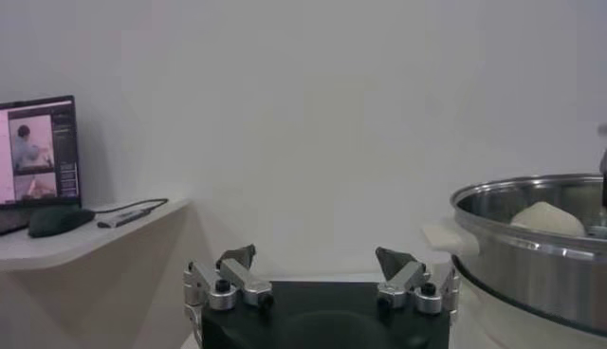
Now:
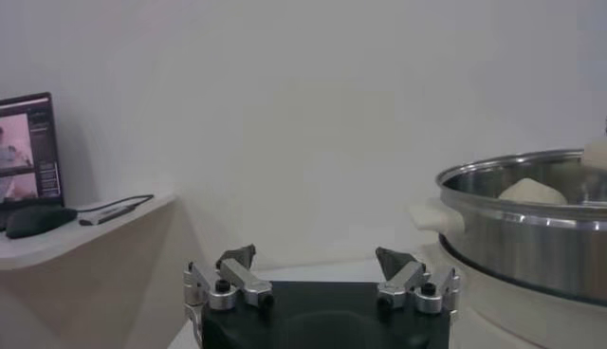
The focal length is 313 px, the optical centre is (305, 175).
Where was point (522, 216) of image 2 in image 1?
[537, 244]
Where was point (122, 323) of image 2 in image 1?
[131, 323]
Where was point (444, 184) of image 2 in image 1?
[458, 205]
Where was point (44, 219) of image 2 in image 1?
[63, 220]
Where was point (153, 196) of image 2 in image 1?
[167, 200]
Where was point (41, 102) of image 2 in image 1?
[64, 105]
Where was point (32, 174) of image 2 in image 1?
[53, 174]
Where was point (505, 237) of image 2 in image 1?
[520, 264]
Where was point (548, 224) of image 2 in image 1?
[564, 254]
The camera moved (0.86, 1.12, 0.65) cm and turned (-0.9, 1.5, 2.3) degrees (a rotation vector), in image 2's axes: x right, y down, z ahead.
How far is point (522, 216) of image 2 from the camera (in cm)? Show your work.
Match in image 1: (537, 244)
Lens distortion: small
With the camera's turn undone = (537, 244) rotated by (0.9, -1.5, -2.3) degrees = (526, 229)
Shift in y = 229 - 216 = 13 px
Pixels from centre = 229 - 175 = 54 px
Depth = (focal length * move down - pixels from centre * move ahead) / shift = (313 * 1.12 - 54 * 0.65) / 13 = (350.56 - 35.1) / 13 = 315.46 / 13 = 24.3 cm
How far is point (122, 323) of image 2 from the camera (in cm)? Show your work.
Match in image 1: (131, 323)
Lens distortion: small
With the camera's turn undone = (131, 323) rotated by (0.9, -1.5, -2.3) degrees = (128, 326)
Shift in x = 128 - 122 = 6 px, too small to triangulate
Depth ≈ 78.9 cm
